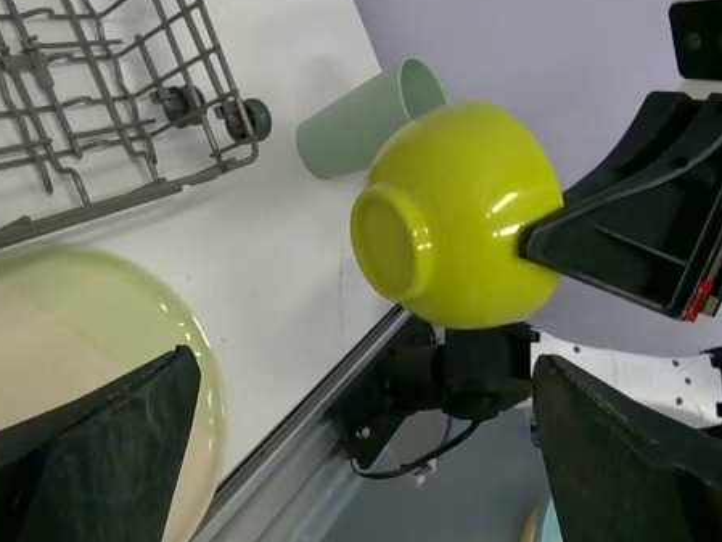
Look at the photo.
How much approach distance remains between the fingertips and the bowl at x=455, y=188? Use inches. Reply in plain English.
The bowl at x=455, y=188 is 4.5 in ahead.
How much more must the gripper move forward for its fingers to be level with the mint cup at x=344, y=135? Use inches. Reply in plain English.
15.1 in.
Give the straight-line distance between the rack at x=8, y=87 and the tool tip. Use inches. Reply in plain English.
13.7 in.
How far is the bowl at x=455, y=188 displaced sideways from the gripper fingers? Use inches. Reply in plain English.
1.3 in to the right, approximately.
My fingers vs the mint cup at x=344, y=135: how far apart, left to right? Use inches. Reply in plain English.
1.4 in to the left, approximately.
